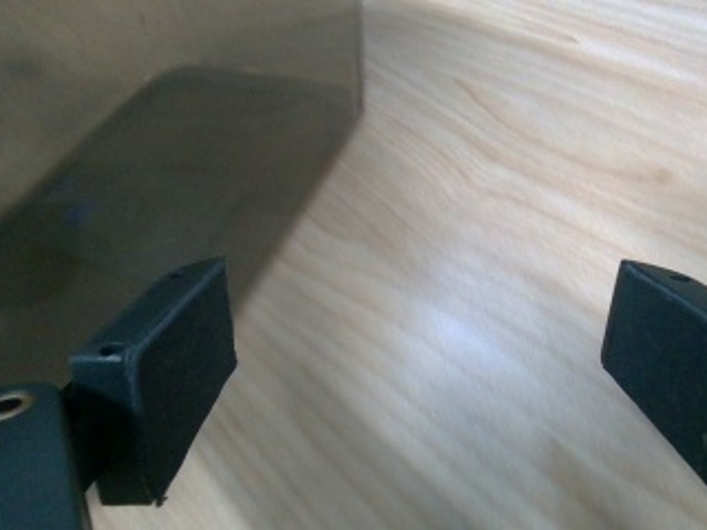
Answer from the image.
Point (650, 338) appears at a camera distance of 7.9cm.
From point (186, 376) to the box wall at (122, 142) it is 18.3cm.
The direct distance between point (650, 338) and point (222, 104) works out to 21.1cm.
